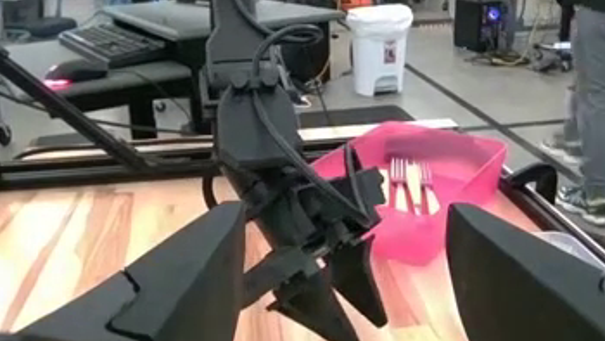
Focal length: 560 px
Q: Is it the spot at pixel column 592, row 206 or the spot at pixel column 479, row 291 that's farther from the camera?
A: The spot at pixel column 592, row 206.
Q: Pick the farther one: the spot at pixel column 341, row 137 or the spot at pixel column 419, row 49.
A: The spot at pixel column 419, row 49.
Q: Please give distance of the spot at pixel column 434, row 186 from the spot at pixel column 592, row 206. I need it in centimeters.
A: 197.3 cm.
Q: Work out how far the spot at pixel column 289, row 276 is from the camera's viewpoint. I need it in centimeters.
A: 40.8 cm.
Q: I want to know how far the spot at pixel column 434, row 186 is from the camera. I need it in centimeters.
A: 77.9 cm.
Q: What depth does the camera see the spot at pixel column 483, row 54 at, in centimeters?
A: 511.3 cm.
